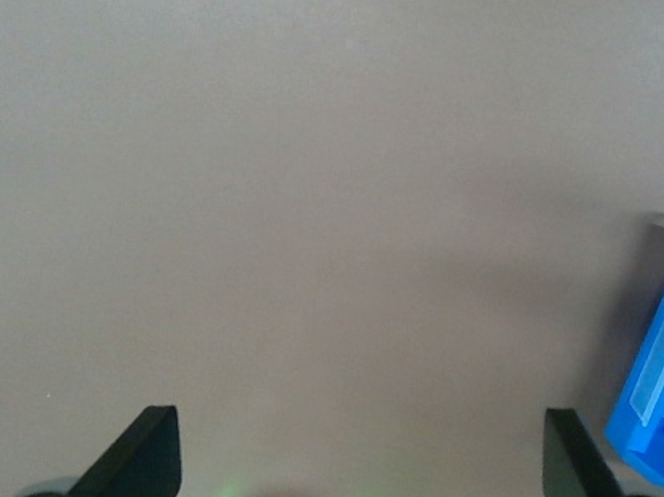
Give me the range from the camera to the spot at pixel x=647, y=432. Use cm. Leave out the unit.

58.8

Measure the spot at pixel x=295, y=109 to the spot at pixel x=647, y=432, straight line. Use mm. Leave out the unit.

470

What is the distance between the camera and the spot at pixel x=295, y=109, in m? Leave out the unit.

0.608

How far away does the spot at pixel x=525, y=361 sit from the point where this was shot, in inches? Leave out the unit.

25.7

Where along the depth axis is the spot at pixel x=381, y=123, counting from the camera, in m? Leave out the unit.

0.600

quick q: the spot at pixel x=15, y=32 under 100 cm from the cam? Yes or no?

yes

